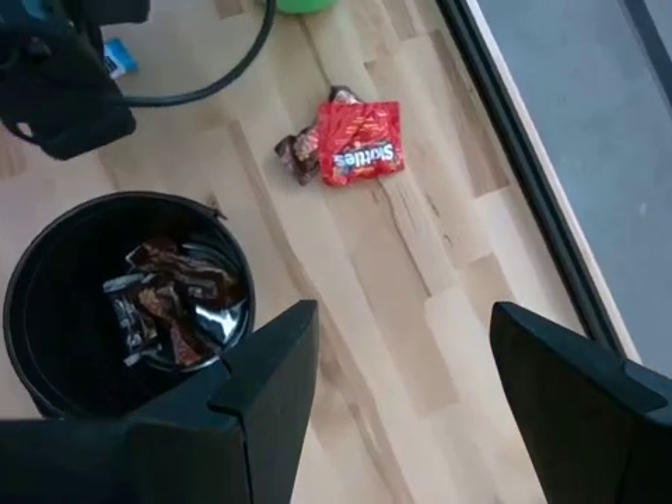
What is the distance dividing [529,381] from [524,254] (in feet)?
1.224

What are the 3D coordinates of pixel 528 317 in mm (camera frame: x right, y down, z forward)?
(41, 14, 93)

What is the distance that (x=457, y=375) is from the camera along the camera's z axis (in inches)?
16.19

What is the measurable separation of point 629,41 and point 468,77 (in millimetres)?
1378

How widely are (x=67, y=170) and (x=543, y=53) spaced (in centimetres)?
142.7

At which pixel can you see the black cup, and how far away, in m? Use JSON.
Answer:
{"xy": [128, 300], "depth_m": 0.378}

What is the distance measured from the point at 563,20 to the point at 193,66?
1.423m

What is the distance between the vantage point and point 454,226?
0.427 metres

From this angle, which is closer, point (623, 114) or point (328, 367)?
point (328, 367)

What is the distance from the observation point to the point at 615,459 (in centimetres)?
6.0

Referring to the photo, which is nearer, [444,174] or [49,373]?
[49,373]

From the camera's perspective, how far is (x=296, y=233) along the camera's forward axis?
417mm

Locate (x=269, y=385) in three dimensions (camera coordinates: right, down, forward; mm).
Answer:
(-10, 20, 70)

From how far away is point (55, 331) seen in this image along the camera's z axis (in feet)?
1.070

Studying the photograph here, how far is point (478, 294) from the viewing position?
420 mm

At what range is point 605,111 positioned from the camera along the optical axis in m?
1.370

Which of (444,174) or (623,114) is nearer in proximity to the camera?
(444,174)

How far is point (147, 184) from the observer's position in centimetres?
41.3
